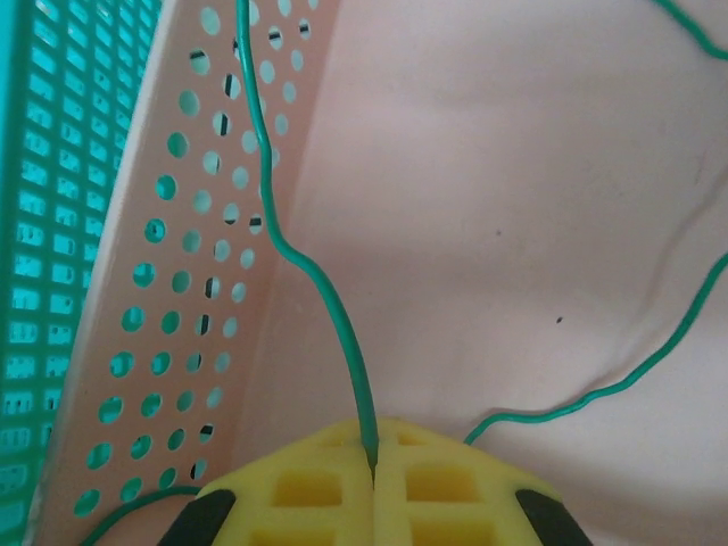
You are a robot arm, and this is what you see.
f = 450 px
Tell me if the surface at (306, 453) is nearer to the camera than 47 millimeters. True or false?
false
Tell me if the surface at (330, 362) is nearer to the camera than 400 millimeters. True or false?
true
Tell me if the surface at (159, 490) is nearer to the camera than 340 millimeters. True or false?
true
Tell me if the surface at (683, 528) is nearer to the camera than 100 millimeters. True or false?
false
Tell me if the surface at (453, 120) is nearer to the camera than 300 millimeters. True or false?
true
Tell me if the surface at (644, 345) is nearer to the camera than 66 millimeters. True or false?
false
